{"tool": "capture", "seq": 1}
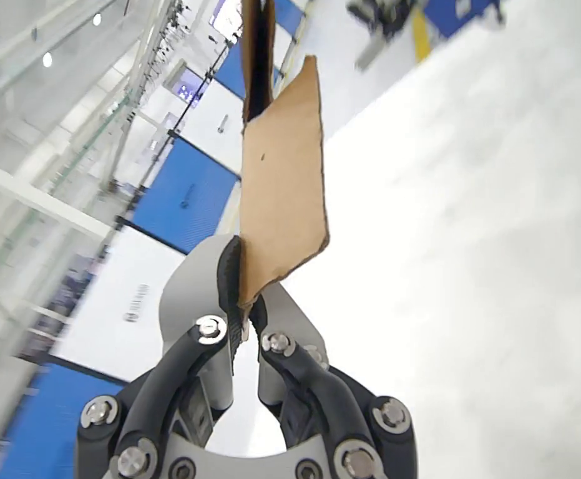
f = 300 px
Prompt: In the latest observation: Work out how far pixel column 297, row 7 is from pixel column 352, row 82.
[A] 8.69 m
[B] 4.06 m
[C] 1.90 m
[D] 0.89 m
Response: [B] 4.06 m

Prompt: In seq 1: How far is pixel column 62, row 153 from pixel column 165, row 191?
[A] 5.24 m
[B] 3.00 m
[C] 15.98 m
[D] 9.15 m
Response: [B] 3.00 m

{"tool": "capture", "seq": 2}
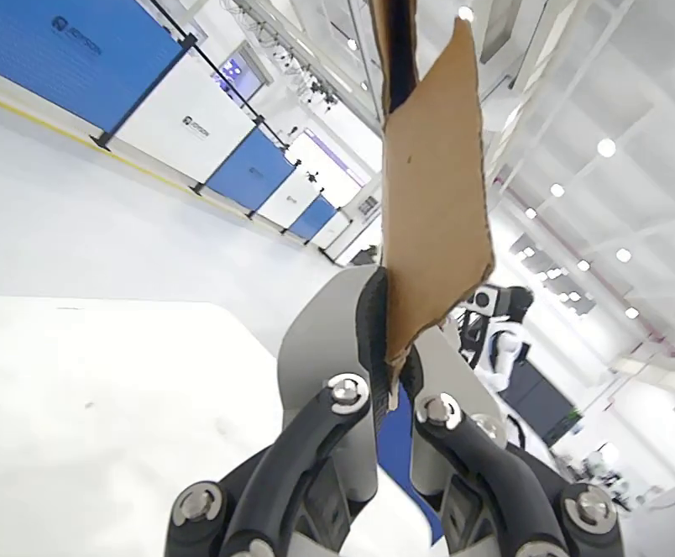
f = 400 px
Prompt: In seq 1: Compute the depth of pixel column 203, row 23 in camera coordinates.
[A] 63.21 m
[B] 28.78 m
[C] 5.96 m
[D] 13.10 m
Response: [C] 5.96 m

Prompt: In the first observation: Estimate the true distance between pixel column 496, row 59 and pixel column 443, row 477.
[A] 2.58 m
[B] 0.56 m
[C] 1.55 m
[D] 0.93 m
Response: [B] 0.56 m

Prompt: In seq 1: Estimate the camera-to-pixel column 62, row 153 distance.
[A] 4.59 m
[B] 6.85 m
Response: [A] 4.59 m

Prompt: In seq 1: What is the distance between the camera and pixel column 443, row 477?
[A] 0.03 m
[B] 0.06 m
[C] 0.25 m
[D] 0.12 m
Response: [C] 0.25 m

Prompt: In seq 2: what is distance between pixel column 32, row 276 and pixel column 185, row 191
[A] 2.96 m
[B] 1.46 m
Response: [A] 2.96 m

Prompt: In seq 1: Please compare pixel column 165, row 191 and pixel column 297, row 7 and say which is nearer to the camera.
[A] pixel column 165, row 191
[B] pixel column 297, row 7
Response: [A] pixel column 165, row 191

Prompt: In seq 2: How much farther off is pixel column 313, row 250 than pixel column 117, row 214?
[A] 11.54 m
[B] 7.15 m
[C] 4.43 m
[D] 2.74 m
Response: [C] 4.43 m

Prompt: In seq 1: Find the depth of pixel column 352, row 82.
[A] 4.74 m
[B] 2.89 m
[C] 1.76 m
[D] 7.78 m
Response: [B] 2.89 m

